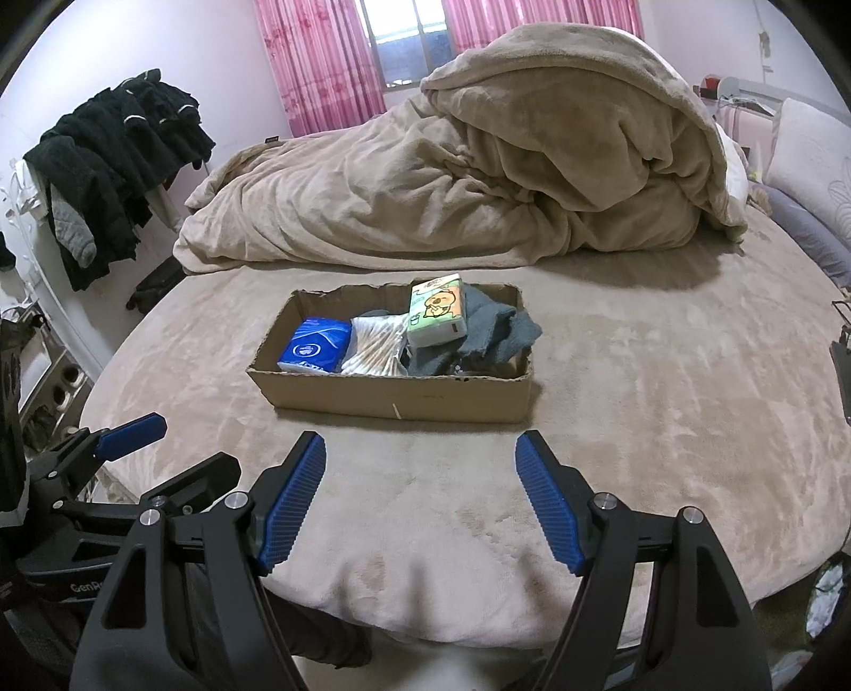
[INFO] distance between the grey cloth seen at (x=490, y=333) and the green-and-white tissue pack seen at (x=437, y=310): 45 mm
[INFO] required jaw opening for the green-and-white tissue pack seen at (x=437, y=310): 45 mm
[INFO] farther of the bunched beige duvet seen at (x=478, y=175) and the blue tissue pack seen at (x=316, y=346): the bunched beige duvet
[INFO] depth to the open cardboard box seen at (x=403, y=396): 264 mm
